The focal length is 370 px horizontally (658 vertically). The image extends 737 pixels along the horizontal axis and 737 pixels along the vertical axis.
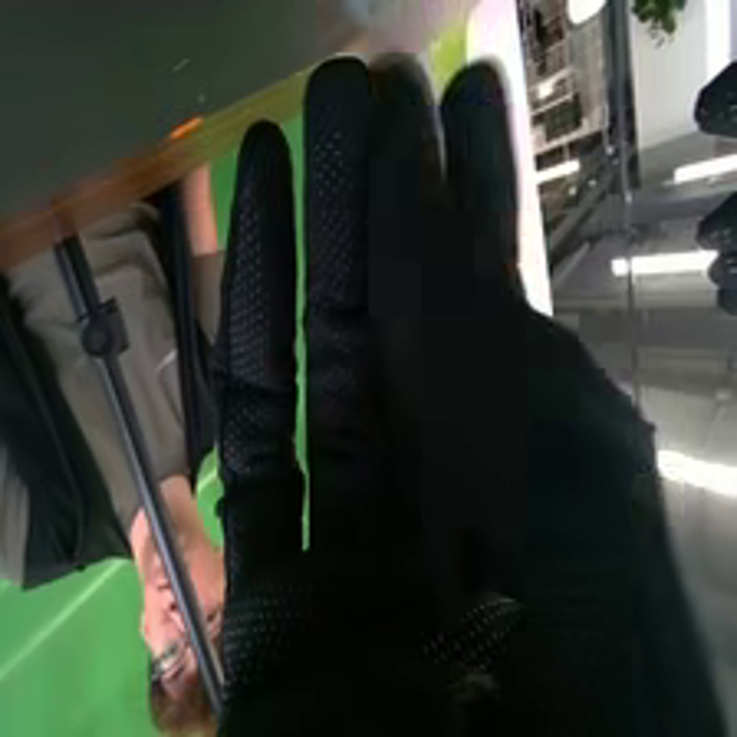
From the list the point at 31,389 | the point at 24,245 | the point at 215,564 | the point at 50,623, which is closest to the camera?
the point at 24,245

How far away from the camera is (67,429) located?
64.5 cm

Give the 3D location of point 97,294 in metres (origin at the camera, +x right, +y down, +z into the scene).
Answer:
(-0.268, -0.039, 0.358)

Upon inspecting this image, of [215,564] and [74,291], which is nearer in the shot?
[74,291]

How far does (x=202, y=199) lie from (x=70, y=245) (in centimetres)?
41.3

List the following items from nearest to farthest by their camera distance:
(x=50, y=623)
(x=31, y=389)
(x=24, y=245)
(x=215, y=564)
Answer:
1. (x=24, y=245)
2. (x=31, y=389)
3. (x=215, y=564)
4. (x=50, y=623)

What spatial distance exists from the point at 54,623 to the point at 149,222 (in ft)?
2.38

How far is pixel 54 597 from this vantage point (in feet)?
3.14

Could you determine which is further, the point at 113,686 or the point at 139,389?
the point at 113,686

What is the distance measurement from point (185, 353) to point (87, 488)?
0.22 metres

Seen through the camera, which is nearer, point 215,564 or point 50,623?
point 215,564

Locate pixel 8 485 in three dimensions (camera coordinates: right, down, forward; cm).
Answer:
(-60.5, 11.2, 61.5)

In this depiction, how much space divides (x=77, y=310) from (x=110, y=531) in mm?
491

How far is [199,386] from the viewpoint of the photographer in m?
0.75

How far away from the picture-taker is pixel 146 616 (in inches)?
28.86

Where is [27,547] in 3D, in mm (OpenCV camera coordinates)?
(-608, 181, 652)

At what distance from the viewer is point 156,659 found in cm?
73.0

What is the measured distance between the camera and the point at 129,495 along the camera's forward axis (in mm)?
730

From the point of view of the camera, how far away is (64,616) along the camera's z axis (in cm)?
96.8

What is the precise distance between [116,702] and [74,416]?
64.1 centimetres

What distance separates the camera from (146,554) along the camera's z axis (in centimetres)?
73.2

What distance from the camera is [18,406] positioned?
60.0 cm

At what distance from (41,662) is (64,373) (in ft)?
1.99
